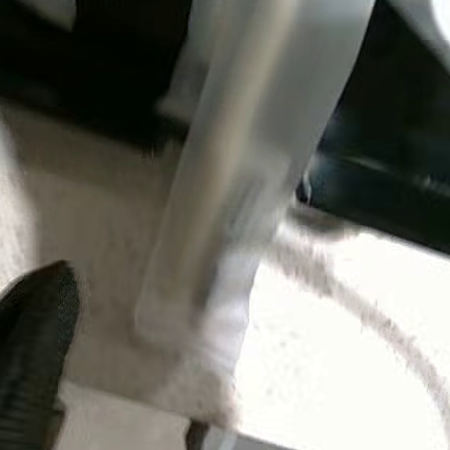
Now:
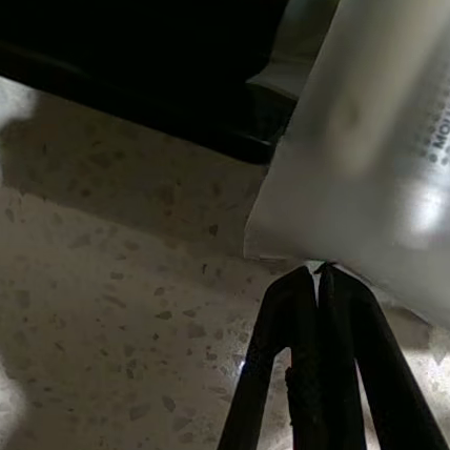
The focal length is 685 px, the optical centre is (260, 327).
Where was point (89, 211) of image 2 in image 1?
[62, 175]
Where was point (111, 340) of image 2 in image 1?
[76, 259]
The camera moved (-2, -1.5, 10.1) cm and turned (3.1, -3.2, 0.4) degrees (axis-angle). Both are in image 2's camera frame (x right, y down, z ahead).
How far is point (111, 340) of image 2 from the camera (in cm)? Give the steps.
Same point in image 1: (76, 259)
Lens distortion: small
With the camera's turn undone = (76, 259) rotated by (-3.1, 3.2, -0.4) degrees = (117, 298)
Disparity in y = 298 - 340 = -42 px
Pixels from centre = 298 - 327 = -29 px
Depth = (focal length * move down - pixels from centre * move ahead) / disparity = (685 * (-1.5) - (-29) * 10.1) / (-42) = (-1027.5 - (-292.9)) / (-42) = -734.6 / (-42) = 17.5 cm
